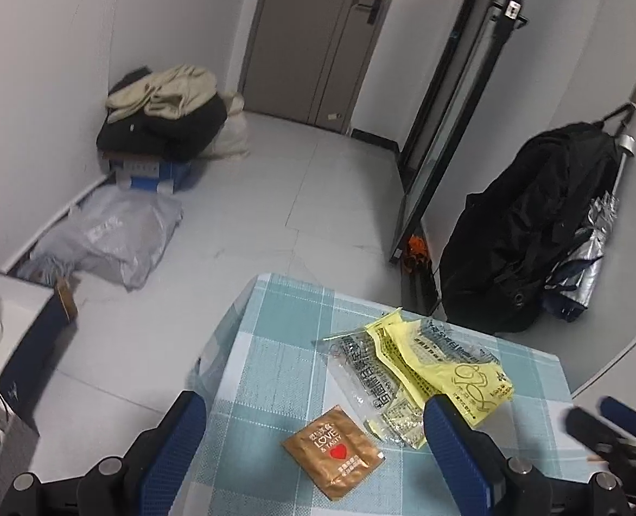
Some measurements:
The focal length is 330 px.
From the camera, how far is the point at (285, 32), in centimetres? About 194.6 centimetres.
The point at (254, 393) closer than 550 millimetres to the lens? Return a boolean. True
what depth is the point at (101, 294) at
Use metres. About 0.758 metres.
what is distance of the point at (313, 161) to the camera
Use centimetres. About 177.5 centimetres.
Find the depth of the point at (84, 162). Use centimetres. About 90.7 centimetres.
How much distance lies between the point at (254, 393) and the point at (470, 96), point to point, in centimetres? About 92.6 centimetres.
